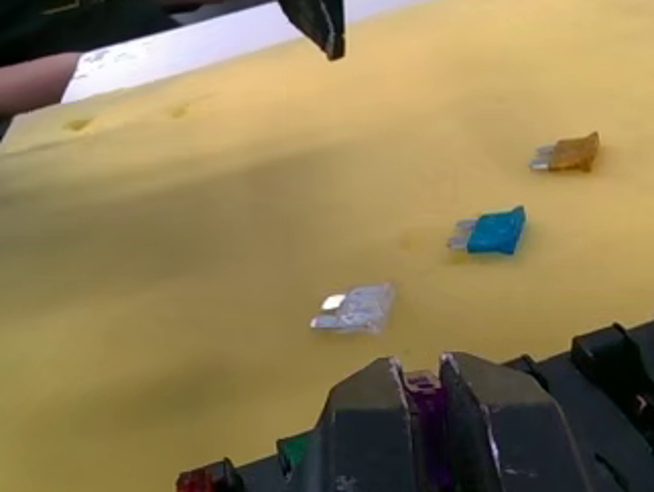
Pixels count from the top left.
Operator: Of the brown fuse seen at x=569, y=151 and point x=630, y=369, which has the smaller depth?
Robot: point x=630, y=369
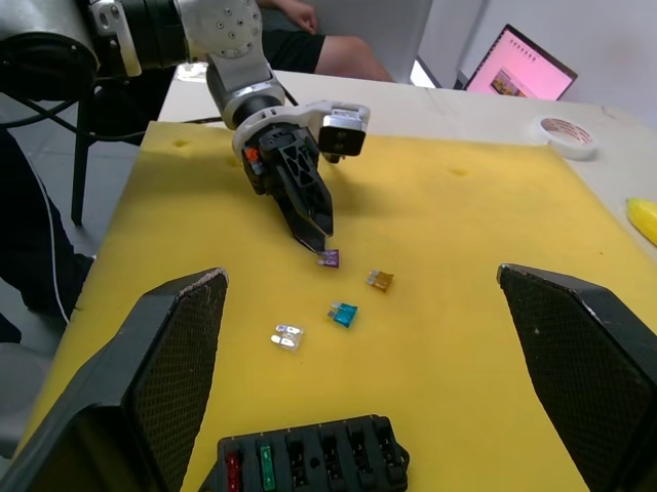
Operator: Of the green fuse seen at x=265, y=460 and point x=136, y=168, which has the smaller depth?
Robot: green fuse seen at x=265, y=460
